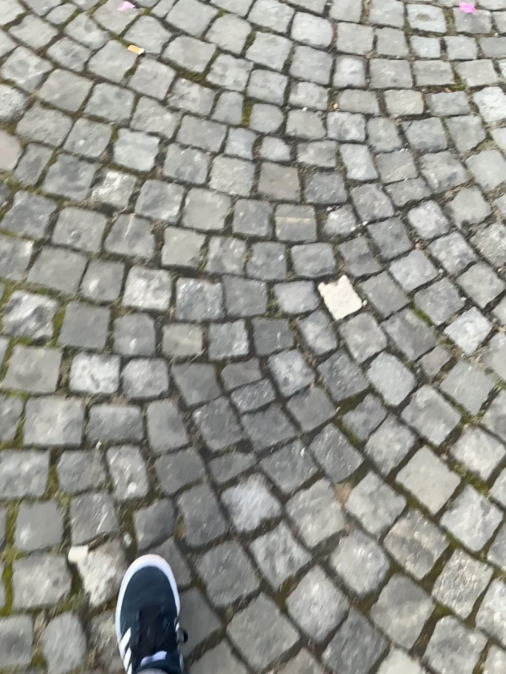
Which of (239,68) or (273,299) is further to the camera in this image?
(239,68)

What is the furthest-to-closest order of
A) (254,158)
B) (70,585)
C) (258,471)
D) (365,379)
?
(254,158)
(365,379)
(258,471)
(70,585)

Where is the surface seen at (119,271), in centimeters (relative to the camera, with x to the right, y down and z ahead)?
(-27, -13, 132)

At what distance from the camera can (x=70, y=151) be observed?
1399 mm

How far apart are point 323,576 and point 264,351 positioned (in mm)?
437

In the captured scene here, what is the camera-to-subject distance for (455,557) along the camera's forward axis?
122cm

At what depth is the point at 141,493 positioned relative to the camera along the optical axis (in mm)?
1194

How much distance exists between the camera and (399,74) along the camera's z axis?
5.26 ft

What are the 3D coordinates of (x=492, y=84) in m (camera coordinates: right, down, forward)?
(0.60, -0.63, 1.63)

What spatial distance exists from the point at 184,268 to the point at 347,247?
36 centimetres

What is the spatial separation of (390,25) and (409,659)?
4.72 feet

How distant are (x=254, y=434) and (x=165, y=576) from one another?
0.30 meters

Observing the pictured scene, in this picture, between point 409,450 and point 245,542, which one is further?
point 409,450

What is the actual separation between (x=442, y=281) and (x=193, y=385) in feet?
1.95

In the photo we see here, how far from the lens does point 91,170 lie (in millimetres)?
1390

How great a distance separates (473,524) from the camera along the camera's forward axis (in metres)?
1.24

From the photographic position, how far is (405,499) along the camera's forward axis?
1.25m

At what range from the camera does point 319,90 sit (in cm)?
156

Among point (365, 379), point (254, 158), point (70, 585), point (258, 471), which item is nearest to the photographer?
point (70, 585)

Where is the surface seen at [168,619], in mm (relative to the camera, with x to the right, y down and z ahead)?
(-135, 452, 1041)

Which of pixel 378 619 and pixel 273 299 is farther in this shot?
pixel 273 299

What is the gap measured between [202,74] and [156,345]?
26.5 inches

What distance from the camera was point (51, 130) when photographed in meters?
1.41
